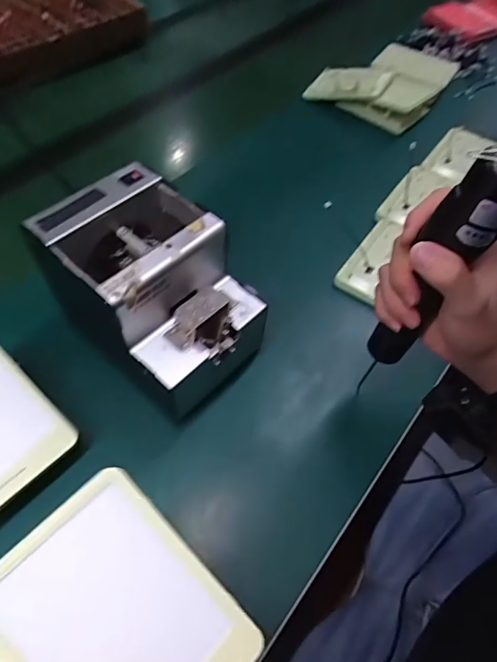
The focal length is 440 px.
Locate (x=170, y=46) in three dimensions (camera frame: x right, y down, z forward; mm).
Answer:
(-168, -614, 941)

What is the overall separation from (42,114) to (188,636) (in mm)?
891

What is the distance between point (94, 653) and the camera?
249 millimetres

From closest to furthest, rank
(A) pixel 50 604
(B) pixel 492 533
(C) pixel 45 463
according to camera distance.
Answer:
(A) pixel 50 604 < (C) pixel 45 463 < (B) pixel 492 533

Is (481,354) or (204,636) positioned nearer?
(204,636)

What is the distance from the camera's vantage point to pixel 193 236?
1.219ft

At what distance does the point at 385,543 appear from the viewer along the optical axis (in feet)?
1.72

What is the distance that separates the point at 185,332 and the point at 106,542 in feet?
0.56

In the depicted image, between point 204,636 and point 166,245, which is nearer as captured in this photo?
point 204,636

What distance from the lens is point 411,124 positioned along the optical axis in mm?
736

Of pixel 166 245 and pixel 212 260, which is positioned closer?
pixel 166 245

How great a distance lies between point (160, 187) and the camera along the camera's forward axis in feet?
1.34

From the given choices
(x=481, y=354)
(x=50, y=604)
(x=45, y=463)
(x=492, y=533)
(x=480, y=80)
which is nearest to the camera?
(x=50, y=604)

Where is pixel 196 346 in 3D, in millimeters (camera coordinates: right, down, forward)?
(-46, 14, 385)

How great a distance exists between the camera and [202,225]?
14.75 inches

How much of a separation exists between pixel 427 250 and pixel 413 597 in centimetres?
38.1

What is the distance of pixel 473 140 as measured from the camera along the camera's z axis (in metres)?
0.69

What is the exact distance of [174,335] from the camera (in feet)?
1.28

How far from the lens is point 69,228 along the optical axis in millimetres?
362

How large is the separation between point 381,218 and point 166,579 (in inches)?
19.36

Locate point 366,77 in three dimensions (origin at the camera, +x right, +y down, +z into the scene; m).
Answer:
(0.197, -0.425, 0.730)

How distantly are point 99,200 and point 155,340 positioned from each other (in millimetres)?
132

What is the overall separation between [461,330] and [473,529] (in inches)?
13.02
